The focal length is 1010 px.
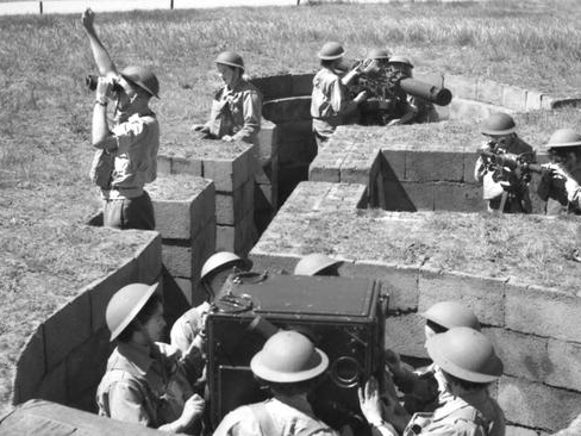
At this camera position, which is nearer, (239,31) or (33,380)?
(33,380)

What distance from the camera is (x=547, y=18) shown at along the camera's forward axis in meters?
20.5

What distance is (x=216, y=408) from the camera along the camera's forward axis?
5195mm

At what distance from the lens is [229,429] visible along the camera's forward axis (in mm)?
4719

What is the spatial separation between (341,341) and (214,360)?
25.6 inches

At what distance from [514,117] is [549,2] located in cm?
1259

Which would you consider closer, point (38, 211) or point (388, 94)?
point (38, 211)

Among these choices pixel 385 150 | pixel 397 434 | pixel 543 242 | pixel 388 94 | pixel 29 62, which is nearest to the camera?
pixel 397 434

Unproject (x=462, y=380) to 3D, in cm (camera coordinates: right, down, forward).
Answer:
(87, 82, 511)

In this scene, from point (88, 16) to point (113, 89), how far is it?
86 cm

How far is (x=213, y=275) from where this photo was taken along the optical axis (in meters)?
6.41

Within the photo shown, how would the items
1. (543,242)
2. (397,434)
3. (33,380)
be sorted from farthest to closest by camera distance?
(543,242)
(33,380)
(397,434)

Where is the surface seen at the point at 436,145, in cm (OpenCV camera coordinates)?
(157, -78, 1086)

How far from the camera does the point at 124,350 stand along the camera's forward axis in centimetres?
547

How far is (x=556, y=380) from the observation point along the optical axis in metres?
7.06

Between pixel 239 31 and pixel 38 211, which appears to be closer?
pixel 38 211

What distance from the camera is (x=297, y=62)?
1611 centimetres

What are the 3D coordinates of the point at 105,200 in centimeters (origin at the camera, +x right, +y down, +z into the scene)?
(-152, -14, 838)

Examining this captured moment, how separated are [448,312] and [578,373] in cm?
167

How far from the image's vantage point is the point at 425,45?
57.0ft

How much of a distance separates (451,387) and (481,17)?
1617cm

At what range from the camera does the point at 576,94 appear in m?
14.0

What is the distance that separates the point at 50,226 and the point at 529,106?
318 inches
